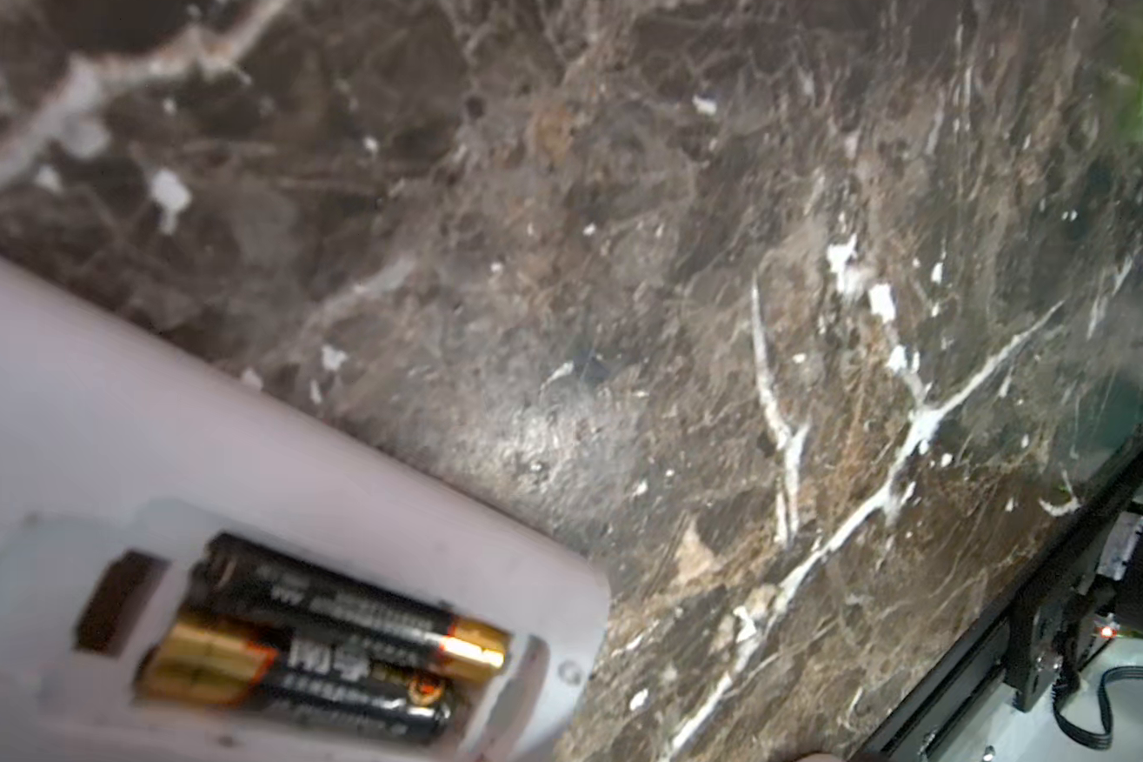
At what distance from the camera does the battery near (255, 584) appear? Tell me briefly.
The battery near (255, 584) sits about 70 mm away.
Could you tell me how long the battery near (255, 584) is in the real world? Tell me briefly.
Best guess, 44 mm.
